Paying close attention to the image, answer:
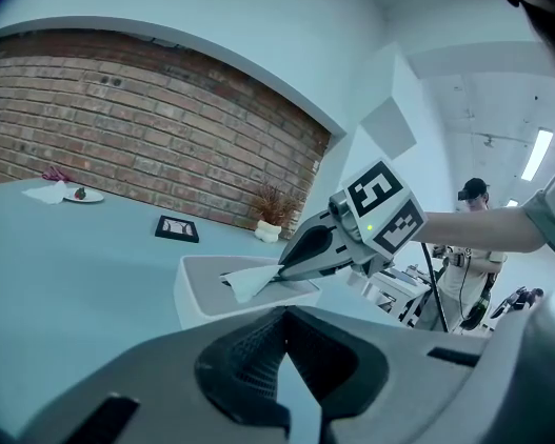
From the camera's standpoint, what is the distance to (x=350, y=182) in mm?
181

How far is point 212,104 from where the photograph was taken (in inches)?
22.41

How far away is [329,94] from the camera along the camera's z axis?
64.5cm

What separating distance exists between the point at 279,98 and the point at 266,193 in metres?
0.499

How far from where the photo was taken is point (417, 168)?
1.243 m

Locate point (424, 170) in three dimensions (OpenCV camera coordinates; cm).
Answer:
(164.2, -59.5, 135.3)

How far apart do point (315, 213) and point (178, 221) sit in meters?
0.630

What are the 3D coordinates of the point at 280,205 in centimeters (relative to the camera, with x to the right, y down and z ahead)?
(1.3, -6.7, 64.4)

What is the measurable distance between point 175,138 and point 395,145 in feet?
3.810

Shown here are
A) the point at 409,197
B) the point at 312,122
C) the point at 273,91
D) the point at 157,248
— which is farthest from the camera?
the point at 312,122

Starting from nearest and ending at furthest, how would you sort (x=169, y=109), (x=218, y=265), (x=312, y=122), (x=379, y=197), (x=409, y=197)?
1. (x=409, y=197)
2. (x=379, y=197)
3. (x=218, y=265)
4. (x=169, y=109)
5. (x=312, y=122)

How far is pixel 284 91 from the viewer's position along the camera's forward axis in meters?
0.601

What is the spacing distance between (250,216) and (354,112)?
2.615ft

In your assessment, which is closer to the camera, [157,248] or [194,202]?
[157,248]

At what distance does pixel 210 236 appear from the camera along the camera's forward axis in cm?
50.1

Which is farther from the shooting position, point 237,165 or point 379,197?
point 237,165

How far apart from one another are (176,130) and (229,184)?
0.319 m

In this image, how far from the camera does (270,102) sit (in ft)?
2.200

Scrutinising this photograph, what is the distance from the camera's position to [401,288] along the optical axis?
0.709 m

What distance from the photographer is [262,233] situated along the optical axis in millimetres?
671

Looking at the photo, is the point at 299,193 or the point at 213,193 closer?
the point at 213,193

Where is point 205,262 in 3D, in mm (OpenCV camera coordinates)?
(-102, 57, 212)

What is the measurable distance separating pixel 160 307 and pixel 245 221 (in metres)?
0.624
